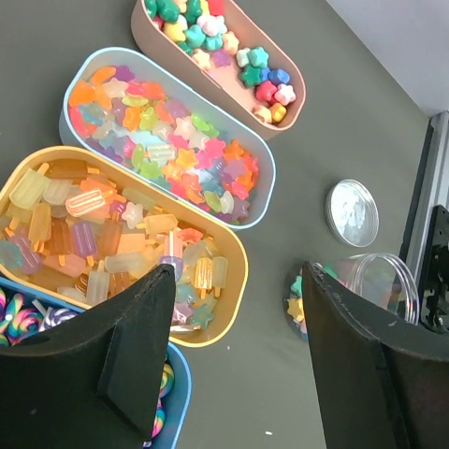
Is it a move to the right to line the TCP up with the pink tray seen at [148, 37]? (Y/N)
N
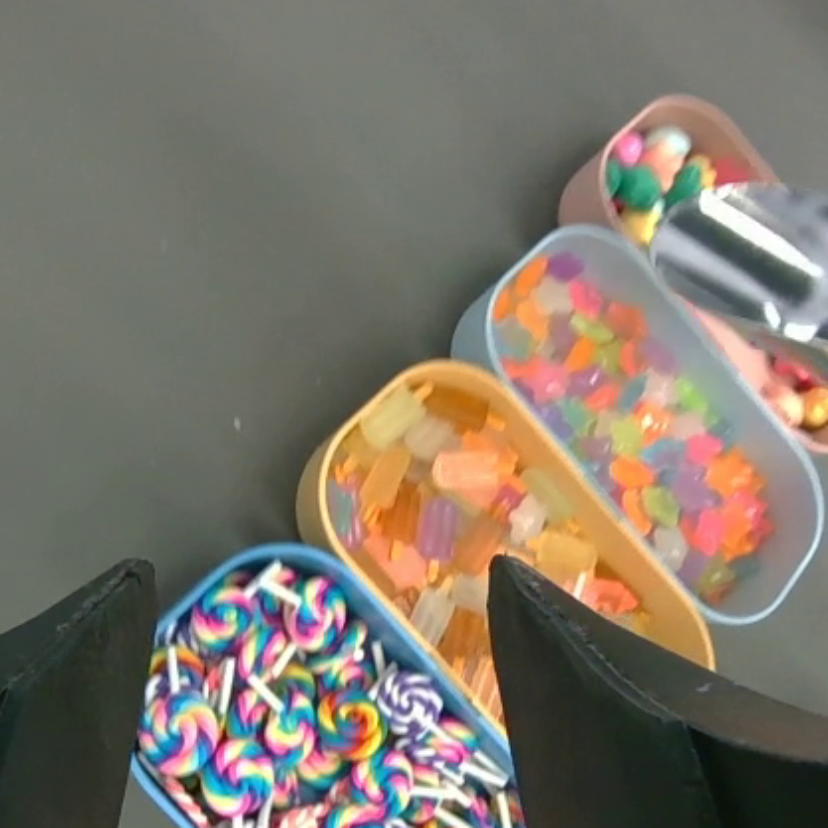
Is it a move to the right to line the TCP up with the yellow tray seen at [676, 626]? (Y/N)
Y
